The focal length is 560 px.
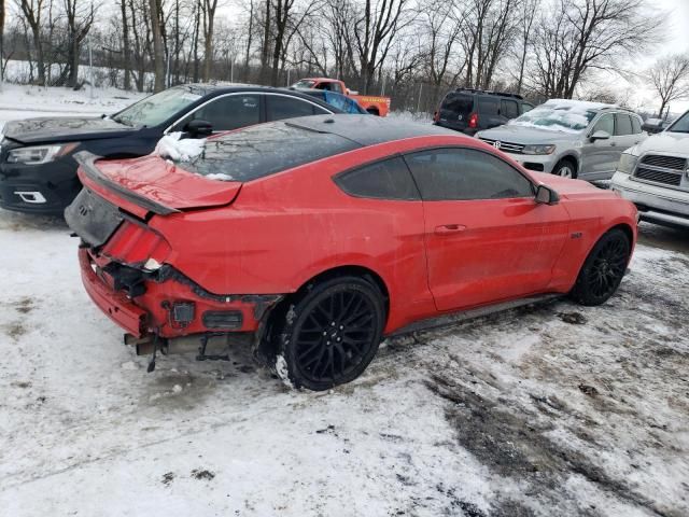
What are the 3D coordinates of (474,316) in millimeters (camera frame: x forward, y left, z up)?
(4012, -933, -414)

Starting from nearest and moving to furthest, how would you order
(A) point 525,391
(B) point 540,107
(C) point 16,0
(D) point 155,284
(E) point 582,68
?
(D) point 155,284 → (A) point 525,391 → (B) point 540,107 → (C) point 16,0 → (E) point 582,68

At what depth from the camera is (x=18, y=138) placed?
5.34 meters

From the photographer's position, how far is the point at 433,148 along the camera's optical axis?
368 centimetres

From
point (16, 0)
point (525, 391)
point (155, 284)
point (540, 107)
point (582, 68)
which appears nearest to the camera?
point (155, 284)

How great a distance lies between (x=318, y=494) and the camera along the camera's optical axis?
2.49 meters

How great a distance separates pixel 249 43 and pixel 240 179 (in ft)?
113

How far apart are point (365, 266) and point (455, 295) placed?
34.9 inches

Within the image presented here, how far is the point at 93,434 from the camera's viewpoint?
2.74 meters

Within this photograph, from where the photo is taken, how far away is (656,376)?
3963 mm

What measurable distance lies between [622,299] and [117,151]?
525 centimetres

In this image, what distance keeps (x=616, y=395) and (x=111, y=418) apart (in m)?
3.07

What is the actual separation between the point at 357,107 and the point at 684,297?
6636 mm

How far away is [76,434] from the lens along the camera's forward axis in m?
2.72

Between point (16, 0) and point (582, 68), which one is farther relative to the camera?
point (582, 68)

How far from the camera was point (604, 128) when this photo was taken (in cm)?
1098

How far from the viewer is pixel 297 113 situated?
692 centimetres

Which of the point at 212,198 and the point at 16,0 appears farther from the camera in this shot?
the point at 16,0

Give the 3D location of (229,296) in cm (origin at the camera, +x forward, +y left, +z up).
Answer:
(283, 58, -19)

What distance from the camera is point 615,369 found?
13.1ft

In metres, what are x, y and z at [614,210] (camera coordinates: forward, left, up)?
(4.91, -2.37, 0.42)

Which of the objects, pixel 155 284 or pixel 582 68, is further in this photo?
pixel 582 68

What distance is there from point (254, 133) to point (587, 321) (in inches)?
125
